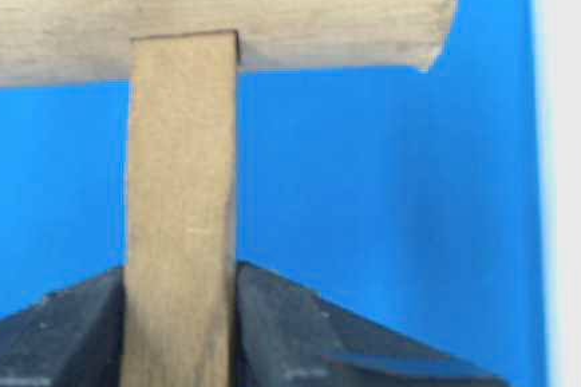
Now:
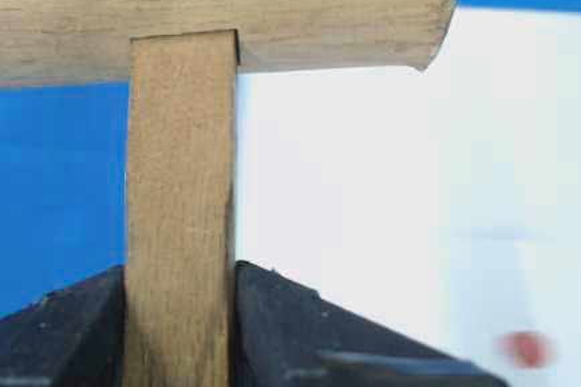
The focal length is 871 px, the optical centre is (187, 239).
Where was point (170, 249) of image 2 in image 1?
moved
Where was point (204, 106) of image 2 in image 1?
moved
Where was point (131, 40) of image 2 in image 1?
moved
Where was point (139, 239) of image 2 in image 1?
moved
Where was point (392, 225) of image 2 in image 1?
out of view
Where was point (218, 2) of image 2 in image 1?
moved
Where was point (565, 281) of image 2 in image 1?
out of view
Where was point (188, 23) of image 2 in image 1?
moved
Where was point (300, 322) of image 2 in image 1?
on the gripper
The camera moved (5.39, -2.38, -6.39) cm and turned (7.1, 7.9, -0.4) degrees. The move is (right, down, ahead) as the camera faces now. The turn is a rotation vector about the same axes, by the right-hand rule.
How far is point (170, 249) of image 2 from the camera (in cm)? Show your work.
In image 1: it moved, so can't triangulate
Depth ≈ 14.3 cm
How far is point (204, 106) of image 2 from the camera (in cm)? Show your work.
In image 1: it moved, so can't triangulate
Depth ≈ 15.0 cm
